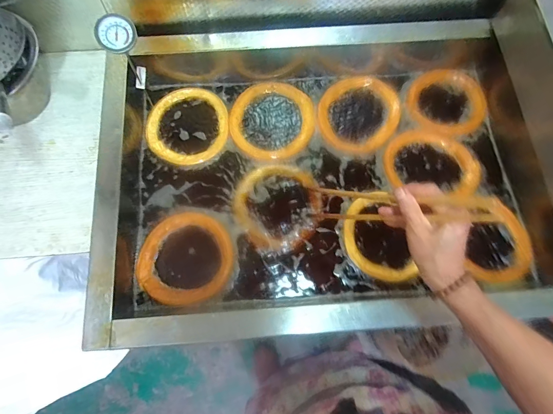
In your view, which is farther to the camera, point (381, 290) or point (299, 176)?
point (299, 176)

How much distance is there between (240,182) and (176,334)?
305 mm

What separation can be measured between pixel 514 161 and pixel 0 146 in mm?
1005

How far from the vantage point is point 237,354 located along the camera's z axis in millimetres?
1215

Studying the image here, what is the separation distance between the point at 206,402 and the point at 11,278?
79.8cm

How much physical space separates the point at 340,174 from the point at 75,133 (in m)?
0.533

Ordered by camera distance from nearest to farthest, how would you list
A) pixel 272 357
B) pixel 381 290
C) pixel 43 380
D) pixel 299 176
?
pixel 381 290, pixel 299 176, pixel 43 380, pixel 272 357

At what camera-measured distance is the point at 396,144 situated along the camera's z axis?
71.7 centimetres

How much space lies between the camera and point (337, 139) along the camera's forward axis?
0.721 m

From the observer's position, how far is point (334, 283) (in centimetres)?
62.7

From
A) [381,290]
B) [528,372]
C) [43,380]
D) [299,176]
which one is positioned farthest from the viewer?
[43,380]

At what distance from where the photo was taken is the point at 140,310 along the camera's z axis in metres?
0.613

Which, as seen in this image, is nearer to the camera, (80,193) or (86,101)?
(80,193)

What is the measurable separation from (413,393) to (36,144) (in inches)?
30.31

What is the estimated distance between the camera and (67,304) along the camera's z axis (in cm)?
71.5

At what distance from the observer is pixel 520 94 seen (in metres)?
0.628

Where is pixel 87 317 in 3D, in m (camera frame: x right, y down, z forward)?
(-0.286, 0.167, 0.517)

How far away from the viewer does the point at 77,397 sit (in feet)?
3.853

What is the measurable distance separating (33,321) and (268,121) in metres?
0.658

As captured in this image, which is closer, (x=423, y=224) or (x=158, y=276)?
(x=423, y=224)

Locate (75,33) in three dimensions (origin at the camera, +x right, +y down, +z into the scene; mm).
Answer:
(-420, -364, 713)

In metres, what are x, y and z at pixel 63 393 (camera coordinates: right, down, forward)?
(-0.530, 0.466, 0.851)

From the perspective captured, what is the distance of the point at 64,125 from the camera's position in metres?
0.682
